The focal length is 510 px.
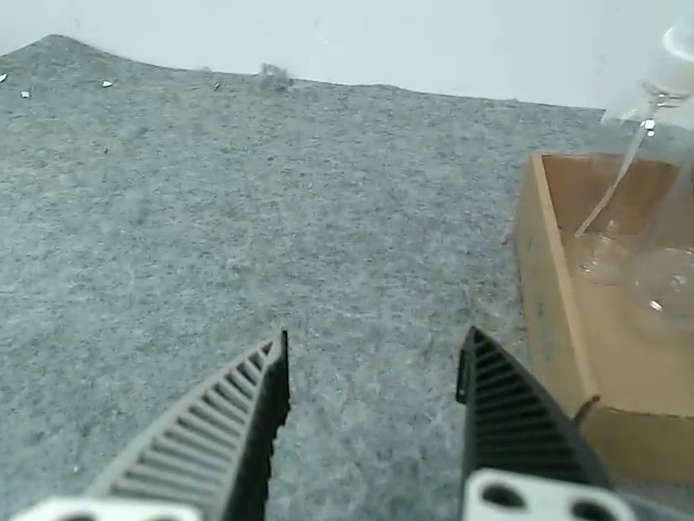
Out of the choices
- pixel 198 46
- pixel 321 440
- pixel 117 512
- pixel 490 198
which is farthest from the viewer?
pixel 198 46

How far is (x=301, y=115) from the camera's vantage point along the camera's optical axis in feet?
1.18

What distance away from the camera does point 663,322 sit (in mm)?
237

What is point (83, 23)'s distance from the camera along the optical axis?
41.3 cm

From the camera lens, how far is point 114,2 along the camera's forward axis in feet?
1.30

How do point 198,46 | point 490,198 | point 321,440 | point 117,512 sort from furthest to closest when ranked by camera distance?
1. point 198,46
2. point 490,198
3. point 321,440
4. point 117,512

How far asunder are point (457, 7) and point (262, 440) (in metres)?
0.34

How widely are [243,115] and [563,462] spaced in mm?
329

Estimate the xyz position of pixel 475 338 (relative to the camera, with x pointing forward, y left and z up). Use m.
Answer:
(0.127, -0.032, -0.019)

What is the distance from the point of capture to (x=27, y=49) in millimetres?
434

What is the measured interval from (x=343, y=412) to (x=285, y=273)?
0.08 m

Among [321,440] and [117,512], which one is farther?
[321,440]

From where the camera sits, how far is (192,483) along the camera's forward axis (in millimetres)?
80

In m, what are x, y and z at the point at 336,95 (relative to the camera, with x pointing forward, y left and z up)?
(0.379, 0.008, 0.122)

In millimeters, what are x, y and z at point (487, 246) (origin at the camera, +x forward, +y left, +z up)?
(268, -73, 7)

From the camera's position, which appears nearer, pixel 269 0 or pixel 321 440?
pixel 321 440

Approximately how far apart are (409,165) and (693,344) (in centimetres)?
17.2

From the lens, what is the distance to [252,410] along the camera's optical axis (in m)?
0.10

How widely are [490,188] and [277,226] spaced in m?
0.12

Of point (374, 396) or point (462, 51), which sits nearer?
point (374, 396)

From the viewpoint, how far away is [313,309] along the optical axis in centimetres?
24.4

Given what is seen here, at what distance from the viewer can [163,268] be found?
26.4cm

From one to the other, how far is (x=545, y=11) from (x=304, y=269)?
0.821 ft
